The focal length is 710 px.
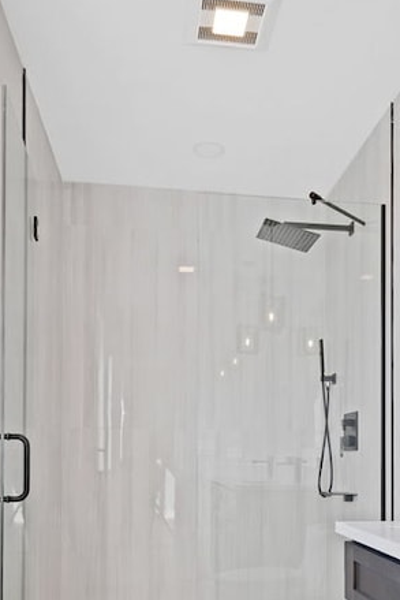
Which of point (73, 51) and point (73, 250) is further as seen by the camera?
point (73, 250)

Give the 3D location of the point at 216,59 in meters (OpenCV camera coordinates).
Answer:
(0.06, -0.81, 2.66)

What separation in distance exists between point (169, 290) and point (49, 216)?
2.08 feet

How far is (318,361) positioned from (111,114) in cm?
135

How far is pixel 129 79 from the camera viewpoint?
9.32ft

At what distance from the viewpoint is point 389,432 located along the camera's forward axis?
271 centimetres

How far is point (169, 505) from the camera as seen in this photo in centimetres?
333

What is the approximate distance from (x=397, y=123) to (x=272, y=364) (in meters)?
1.11

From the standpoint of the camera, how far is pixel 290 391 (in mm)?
3171

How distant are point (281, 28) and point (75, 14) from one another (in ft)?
2.18

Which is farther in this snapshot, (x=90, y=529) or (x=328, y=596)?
(x=90, y=529)

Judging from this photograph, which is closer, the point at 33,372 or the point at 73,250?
the point at 33,372

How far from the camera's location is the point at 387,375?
9.11 ft

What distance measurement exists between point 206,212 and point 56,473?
4.73ft

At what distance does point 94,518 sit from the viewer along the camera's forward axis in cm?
340

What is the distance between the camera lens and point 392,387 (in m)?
2.72

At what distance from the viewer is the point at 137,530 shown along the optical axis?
335cm

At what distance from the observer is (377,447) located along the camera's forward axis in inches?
110

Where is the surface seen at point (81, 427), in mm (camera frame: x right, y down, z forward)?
(-590, 638, 3512)

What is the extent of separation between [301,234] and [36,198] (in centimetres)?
114

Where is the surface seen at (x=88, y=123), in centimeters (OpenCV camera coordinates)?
(-46, -71, 319)
